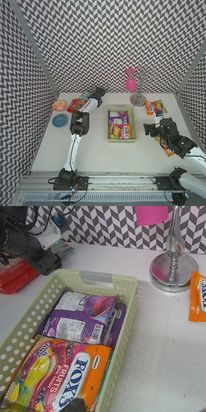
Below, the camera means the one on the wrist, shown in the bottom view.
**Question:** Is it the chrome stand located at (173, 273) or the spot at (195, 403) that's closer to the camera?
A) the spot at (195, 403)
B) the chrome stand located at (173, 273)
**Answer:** A)

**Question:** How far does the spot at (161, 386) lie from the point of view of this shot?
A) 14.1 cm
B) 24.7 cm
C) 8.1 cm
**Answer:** B)

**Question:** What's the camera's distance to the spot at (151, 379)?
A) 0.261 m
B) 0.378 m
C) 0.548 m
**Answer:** A)

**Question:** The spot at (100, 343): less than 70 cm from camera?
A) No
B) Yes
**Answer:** B)

